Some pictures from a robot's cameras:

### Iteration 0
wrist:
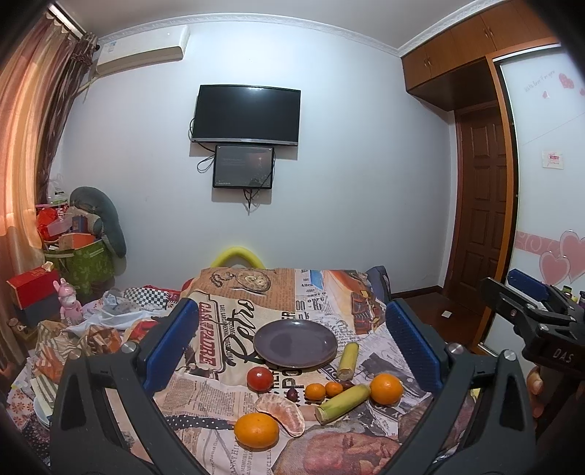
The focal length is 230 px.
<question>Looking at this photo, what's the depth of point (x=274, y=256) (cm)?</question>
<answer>162</answer>
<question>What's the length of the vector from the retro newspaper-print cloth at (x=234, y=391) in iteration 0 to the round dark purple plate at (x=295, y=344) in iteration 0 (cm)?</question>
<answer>20</answer>
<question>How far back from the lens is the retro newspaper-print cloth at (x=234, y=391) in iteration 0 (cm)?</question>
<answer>33</answer>

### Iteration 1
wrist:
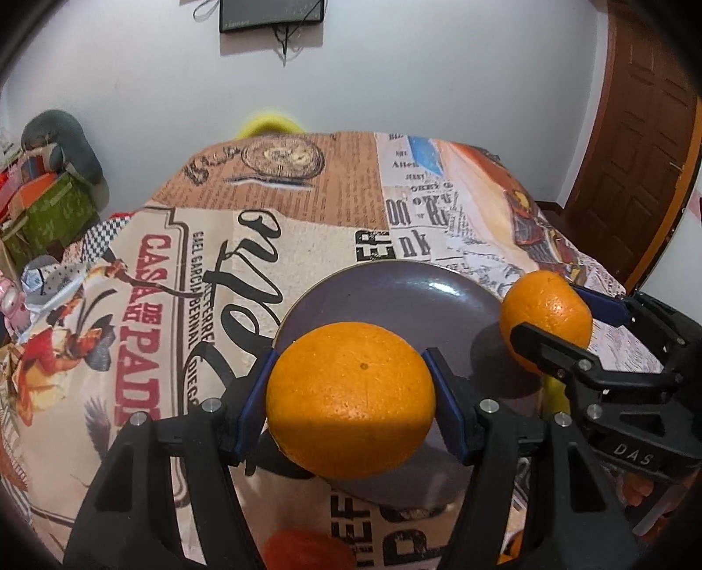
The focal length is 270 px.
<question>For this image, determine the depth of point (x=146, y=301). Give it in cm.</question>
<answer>19</answer>
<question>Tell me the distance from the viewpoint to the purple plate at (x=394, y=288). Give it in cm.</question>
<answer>22</answer>
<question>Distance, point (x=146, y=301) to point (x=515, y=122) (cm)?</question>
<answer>176</answer>

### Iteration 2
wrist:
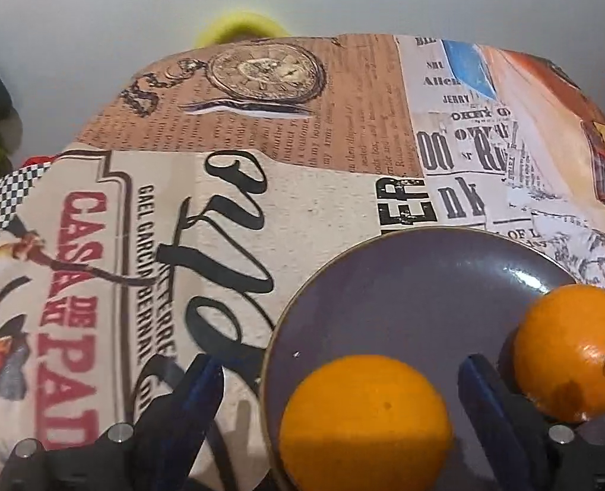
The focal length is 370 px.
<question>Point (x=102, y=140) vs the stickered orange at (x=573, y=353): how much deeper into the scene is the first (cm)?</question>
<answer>18</answer>
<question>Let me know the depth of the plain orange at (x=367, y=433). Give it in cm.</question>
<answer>11</answer>
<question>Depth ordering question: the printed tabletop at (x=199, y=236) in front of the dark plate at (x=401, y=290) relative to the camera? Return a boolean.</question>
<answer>False</answer>
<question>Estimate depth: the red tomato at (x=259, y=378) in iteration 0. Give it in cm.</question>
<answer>34</answer>
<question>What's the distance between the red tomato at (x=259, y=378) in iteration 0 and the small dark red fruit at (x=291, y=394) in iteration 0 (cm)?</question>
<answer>6</answer>

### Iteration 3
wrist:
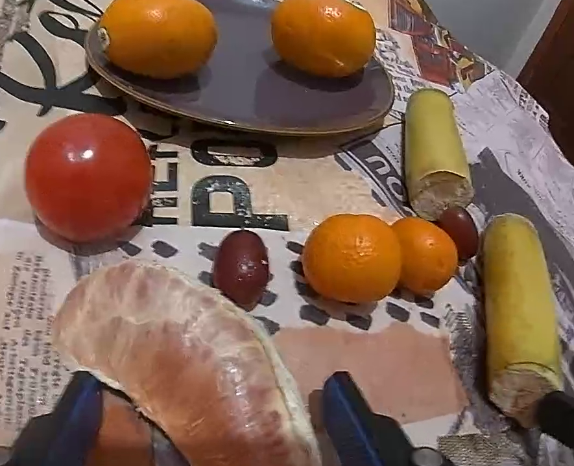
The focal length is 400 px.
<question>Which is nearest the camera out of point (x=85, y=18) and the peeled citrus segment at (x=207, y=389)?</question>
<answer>peeled citrus segment at (x=207, y=389)</answer>
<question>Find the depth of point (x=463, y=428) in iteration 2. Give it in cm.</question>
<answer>14</answer>
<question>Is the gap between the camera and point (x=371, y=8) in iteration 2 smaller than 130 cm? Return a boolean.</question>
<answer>True</answer>
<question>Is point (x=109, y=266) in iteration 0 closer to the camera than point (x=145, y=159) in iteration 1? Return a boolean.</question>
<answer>False</answer>
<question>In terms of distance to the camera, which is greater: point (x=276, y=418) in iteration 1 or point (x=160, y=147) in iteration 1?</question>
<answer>point (x=160, y=147) in iteration 1</answer>
